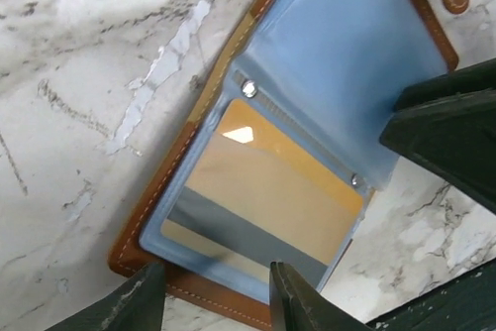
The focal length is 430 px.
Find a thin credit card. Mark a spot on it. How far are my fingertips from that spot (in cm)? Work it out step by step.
Where the fingertips would meet: pixel (218, 271), depth ≈ 14.9 cm
Thin credit card: pixel (265, 209), depth ≈ 16.7 cm
Forward = object depth - fingertip depth = 16.7 - 14.9 = 1.8 cm
Right of the fingertips ≈ 1.7 cm
Down from the fingertips ≈ -2.2 cm
Straight-line distance = √(forward² + right² + down²) = √(1.8² + 1.7² + (-2.2)²) = 3.3 cm
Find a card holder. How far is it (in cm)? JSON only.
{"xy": [274, 169], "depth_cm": 16.4}
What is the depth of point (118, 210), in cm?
15.2
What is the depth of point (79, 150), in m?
0.138
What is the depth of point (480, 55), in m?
0.216
